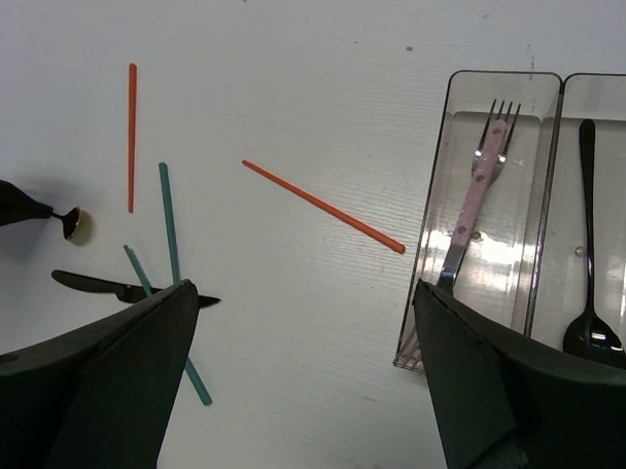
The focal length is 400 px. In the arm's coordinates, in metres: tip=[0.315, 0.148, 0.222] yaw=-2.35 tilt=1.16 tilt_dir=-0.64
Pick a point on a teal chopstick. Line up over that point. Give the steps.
Teal chopstick: pixel (133, 257)
Spot straight below the gripper: (386, 324)
Offset right in the picture ≈ -0.267 m
Offset up in the picture ≈ 0.072 m
Picture right, in the arm's axes = (cos(yaw), sin(yaw)) = (cos(-2.35), sin(-2.35)) = (-0.703, -0.711)
Picture up, in the arm's axes = (-sin(yaw), cos(yaw)) = (0.711, -0.703)
Move = offset right * picture right + offset up * picture up = -0.267 * (-0.703, -0.711) + 0.072 * (0.711, -0.703) = (0.239, 0.139) m
New position = tip + move = (0.315, 0.148) + (0.239, 0.139) = (0.554, 0.287) m
Length of the move = sqrt(0.239^2 + 0.139^2) = 0.276 m
Lined up before moving (within 0.02 m)? 0.276 >= 0.02, so no
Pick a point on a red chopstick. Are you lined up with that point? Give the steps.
Red chopstick: pixel (329, 209)
Spot straight below the gripper: (386, 324)
Offset right in the picture ≈ -0.048 m
Offset up in the picture ≈ 0.106 m
Picture right, in the arm's axes = (cos(yaw), sin(yaw)) = (cos(-2.35), sin(-2.35)) = (-0.703, -0.711)
Picture up, in the arm's axes = (-sin(yaw), cos(yaw)) = (0.711, -0.703)
Move = offset right * picture right + offset up * picture up = -0.048 * (-0.703, -0.711) + 0.106 * (0.711, -0.703) = (0.109, -0.040) m
New position = tip + move = (0.315, 0.148) + (0.109, -0.040) = (0.424, 0.108) m
Length of the move = sqrt(0.109^2 + (-0.040)^2) = 0.116 m
Lined up (within 0.02 m)? 0.116 >= 0.02, so no
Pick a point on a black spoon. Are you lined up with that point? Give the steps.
Black spoon: pixel (591, 339)
Spot straight below the gripper: (386, 324)
Offset right in the picture ≈ 0.149 m
Offset up in the picture ≈ -0.013 m
Picture right, in the arm's axes = (cos(yaw), sin(yaw)) = (cos(-2.35), sin(-2.35)) = (-0.703, -0.711)
Picture up, in the arm's axes = (-sin(yaw), cos(yaw)) = (0.711, -0.703)
Move = offset right * picture right + offset up * picture up = 0.149 * (-0.703, -0.711) + (-0.013) * (0.711, -0.703) = (-0.114, -0.097) m
New position = tip + move = (0.315, 0.148) + (-0.114, -0.097) = (0.201, 0.051) m
Length of the move = sqrt((-0.114)^2 + (-0.097)^2) = 0.150 m
Lined up (within 0.02 m)? 0.150 >= 0.02, so no
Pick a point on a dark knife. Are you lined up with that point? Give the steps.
Dark knife: pixel (129, 293)
Spot straight below the gripper: (386, 324)
Offset right in the picture ≈ -0.266 m
Offset up in the picture ≈ 0.033 m
Picture right, in the arm's axes = (cos(yaw), sin(yaw)) = (cos(-2.35), sin(-2.35)) = (-0.703, -0.711)
Picture up, in the arm's axes = (-sin(yaw), cos(yaw)) = (0.711, -0.703)
Move = offset right * picture right + offset up * picture up = -0.266 * (-0.703, -0.711) + 0.033 * (0.711, -0.703) = (0.210, 0.166) m
New position = tip + move = (0.315, 0.148) + (0.210, 0.166) = (0.525, 0.314) m
Length of the move = sqrt(0.210^2 + 0.166^2) = 0.268 m
Lined up (within 0.02 m)? 0.268 >= 0.02, so no
